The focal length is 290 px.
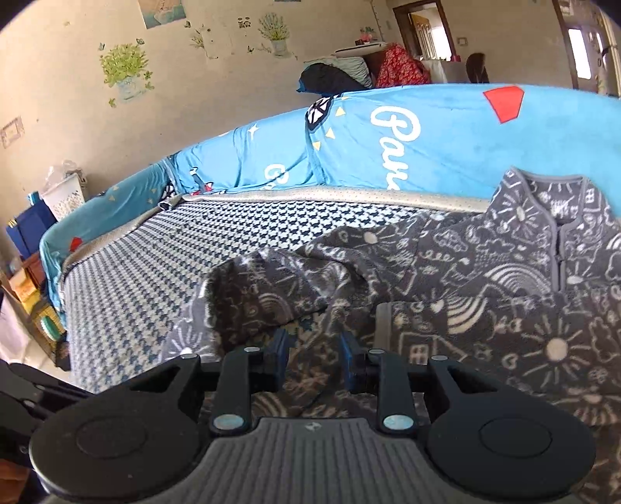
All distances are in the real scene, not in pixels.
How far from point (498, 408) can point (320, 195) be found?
0.472m

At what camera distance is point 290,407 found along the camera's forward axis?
0.557 feet

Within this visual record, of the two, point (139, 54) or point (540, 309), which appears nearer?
point (540, 309)

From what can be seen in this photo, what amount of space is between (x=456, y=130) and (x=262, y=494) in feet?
1.387

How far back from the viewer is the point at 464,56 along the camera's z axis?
9.086 feet

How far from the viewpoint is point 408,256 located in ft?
0.857

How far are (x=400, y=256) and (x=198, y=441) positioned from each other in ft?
0.823

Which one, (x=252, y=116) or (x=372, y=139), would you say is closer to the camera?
(x=372, y=139)

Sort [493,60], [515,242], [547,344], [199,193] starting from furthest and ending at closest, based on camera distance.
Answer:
1. [493,60]
2. [199,193]
3. [515,242]
4. [547,344]

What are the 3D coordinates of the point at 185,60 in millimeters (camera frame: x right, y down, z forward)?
(-849, -1400, 1426)

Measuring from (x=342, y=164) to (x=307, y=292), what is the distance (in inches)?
11.40

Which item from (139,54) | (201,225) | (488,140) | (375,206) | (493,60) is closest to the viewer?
(488,140)

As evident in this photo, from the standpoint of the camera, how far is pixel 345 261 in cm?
25.3

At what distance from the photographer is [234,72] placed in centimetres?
166.5

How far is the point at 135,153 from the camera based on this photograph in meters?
1.435

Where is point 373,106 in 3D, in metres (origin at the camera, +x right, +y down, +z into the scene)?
(0.097, -0.260, 0.402)

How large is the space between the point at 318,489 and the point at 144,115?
77.96 inches

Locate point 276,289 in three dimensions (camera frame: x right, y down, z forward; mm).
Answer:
(-34, 19, 272)

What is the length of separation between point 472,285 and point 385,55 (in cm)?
188.3

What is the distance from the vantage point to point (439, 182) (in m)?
0.372

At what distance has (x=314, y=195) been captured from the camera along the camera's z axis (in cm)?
50.6

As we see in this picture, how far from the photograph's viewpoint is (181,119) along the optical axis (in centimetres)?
155.1

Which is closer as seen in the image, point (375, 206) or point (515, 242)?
point (515, 242)
